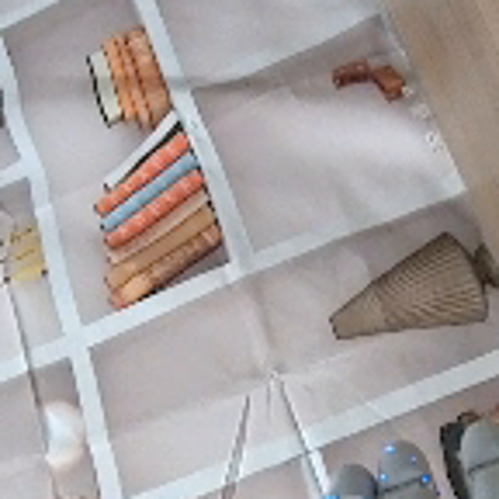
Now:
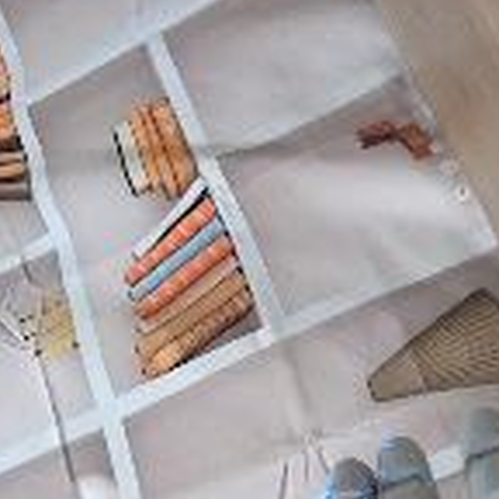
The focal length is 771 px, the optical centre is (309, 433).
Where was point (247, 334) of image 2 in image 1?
[215, 268]
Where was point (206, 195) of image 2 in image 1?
[178, 129]
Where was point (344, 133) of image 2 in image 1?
[319, 71]
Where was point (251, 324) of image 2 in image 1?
[219, 258]
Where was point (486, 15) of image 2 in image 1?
out of view
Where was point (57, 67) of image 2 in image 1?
out of view
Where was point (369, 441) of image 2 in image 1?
[329, 378]
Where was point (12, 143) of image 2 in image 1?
out of view
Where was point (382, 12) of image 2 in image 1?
out of view
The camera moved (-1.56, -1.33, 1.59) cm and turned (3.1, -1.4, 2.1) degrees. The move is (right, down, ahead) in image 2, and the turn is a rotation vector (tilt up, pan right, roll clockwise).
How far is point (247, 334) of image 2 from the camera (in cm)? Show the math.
Match in image 1: (215, 268)
Lens distortion: small, but non-square pixels can throw off triangulation
Estimated depth ≈ 63.9 cm
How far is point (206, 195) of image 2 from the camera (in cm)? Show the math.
Match in image 1: (178, 129)
Lens distortion: small, but non-square pixels can throw off triangulation
Estimated depth ≈ 70.0 cm
